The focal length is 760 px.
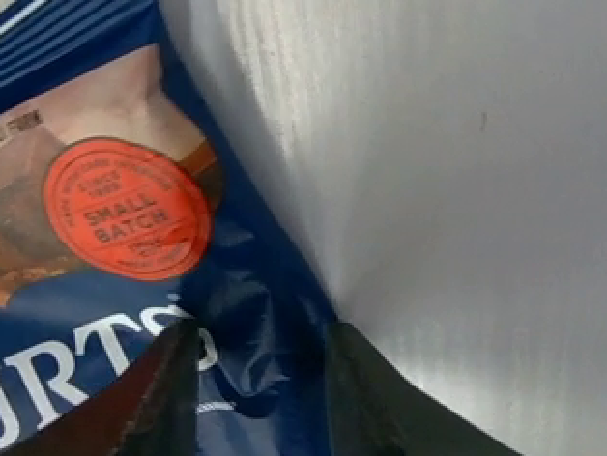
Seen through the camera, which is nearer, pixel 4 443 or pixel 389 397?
pixel 389 397

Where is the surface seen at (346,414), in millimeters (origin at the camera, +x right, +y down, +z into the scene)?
(6, 26, 107)

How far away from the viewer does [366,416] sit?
0.310 ft

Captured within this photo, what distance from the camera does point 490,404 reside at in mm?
147

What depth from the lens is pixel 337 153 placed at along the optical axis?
0.421 feet

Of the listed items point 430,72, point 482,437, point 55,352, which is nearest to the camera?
point 482,437

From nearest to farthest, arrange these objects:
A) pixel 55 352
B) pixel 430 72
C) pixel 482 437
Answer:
pixel 482 437
pixel 430 72
pixel 55 352

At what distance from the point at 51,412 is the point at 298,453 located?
0.050 metres

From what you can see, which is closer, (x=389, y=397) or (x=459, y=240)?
(x=389, y=397)

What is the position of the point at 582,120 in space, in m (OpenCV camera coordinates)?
(0.041, -0.016, 0.113)

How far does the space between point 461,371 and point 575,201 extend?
4.2 centimetres

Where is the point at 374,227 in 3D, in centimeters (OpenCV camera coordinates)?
(1.2, 0.0, 13.4)

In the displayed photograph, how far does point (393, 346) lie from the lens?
14.7cm

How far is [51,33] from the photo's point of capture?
0.122 metres

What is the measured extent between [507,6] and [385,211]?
40 mm

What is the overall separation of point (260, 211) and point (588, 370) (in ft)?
0.211

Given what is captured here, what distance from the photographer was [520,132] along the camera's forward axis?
116 mm

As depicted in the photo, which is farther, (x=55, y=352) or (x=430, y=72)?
(x=55, y=352)

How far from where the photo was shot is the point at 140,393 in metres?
0.101

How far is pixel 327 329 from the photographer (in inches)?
5.40

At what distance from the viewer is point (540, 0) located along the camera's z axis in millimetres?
106

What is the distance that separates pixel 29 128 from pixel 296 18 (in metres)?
0.049

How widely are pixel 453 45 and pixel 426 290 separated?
0.149 ft
